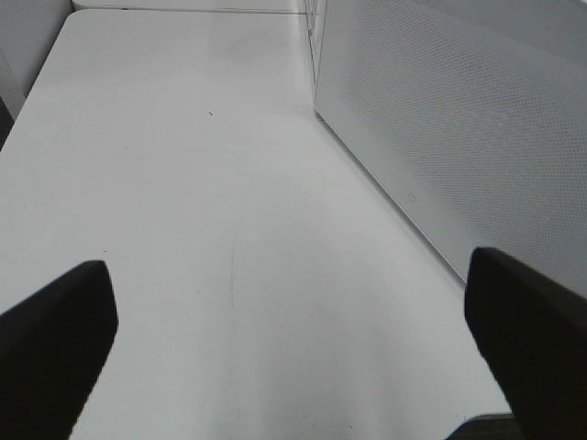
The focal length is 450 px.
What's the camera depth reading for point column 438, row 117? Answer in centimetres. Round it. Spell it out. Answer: Thirty-six centimetres.
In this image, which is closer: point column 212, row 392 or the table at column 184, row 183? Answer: Point column 212, row 392.
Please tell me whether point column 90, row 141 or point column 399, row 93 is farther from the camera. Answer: Point column 90, row 141.
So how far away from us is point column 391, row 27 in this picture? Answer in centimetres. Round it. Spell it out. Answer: Thirty-seven centimetres.
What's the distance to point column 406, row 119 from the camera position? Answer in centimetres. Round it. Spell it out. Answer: Thirty-nine centimetres.
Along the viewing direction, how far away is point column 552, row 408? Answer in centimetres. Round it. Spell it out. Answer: Nine centimetres.
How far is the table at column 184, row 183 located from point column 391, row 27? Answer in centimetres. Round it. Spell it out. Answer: Twenty-five centimetres.
